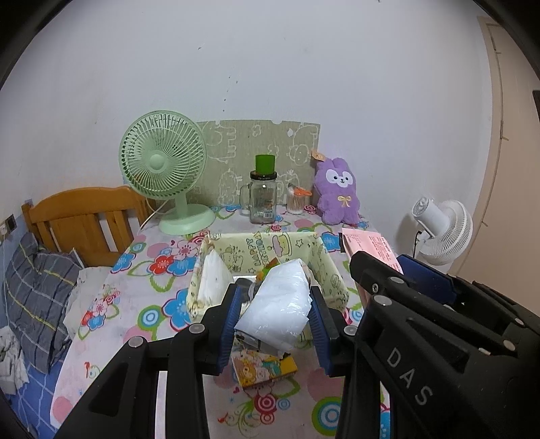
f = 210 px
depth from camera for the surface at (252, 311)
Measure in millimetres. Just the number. 100
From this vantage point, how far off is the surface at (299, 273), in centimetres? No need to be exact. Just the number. 11
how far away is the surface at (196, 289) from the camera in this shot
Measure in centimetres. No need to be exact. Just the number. 24
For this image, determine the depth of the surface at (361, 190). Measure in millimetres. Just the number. 712
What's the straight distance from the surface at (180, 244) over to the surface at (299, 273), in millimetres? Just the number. 437
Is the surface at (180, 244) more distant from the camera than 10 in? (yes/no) yes
